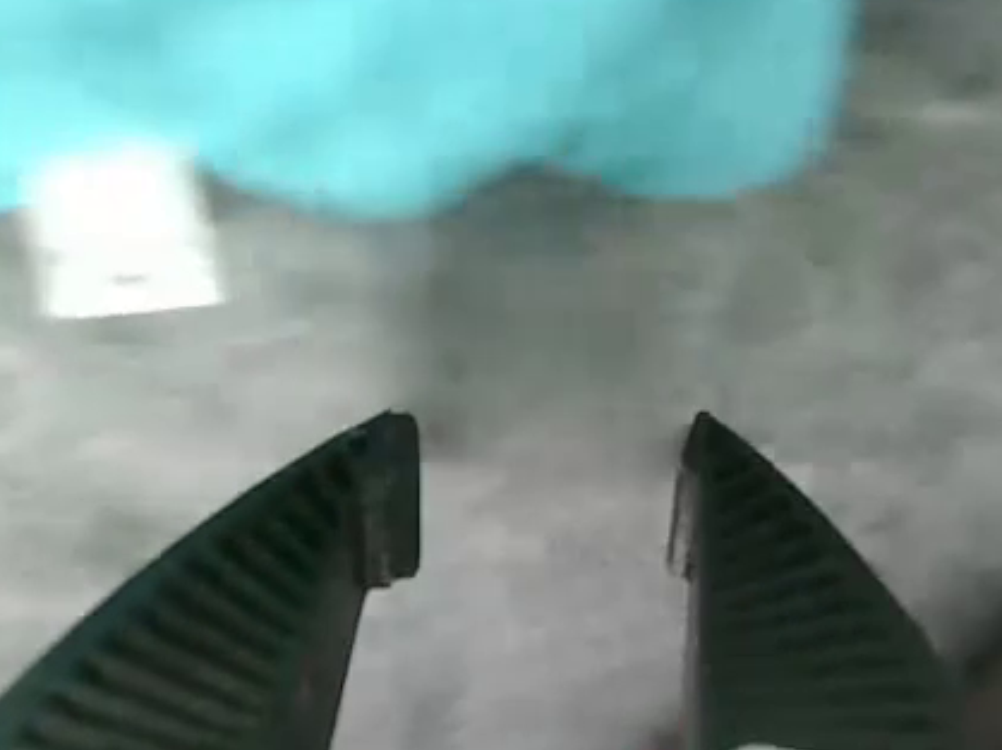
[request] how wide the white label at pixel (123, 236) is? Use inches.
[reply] Approximately 0.8 inches
